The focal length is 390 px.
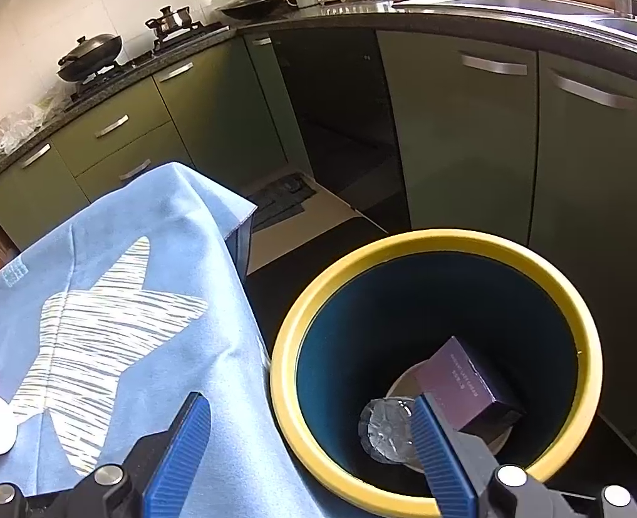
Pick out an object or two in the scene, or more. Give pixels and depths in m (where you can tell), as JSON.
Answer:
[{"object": "purple box", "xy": [470, 388], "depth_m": 0.290}, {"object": "clear plastic bottle", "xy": [386, 432]}, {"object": "yellow-rimmed bin", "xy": [438, 244], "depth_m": 0.322}]

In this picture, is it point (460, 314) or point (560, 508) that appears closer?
point (560, 508)

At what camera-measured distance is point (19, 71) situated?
52.03 inches

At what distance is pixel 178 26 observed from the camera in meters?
1.432

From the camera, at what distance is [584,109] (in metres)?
0.420

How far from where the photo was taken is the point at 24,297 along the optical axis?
352 mm

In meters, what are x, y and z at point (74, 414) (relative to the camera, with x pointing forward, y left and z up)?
(0.217, 0.175, -0.106)

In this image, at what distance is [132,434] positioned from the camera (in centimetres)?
19.5

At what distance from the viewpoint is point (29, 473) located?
184 millimetres

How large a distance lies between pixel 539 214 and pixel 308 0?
1.207m

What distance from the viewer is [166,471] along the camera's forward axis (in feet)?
0.247

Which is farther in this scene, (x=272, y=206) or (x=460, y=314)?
(x=272, y=206)

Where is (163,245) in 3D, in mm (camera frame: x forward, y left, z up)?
(338, 143, 15)

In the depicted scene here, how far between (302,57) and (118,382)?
1.112m

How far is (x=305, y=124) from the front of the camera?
136.5cm

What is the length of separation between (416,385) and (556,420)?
163 mm

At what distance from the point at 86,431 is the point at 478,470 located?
0.242 m
